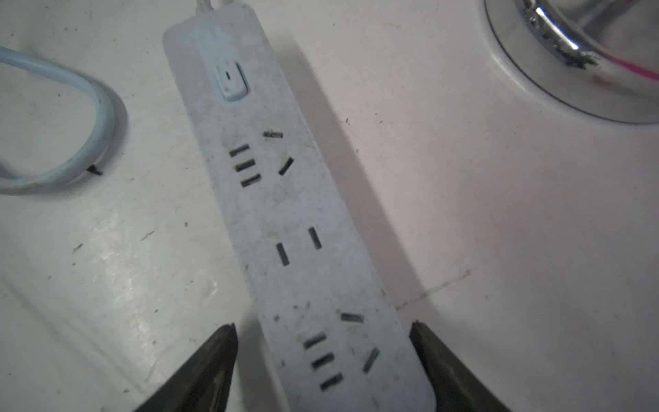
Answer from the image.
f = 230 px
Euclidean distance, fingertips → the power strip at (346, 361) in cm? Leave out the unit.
2.5
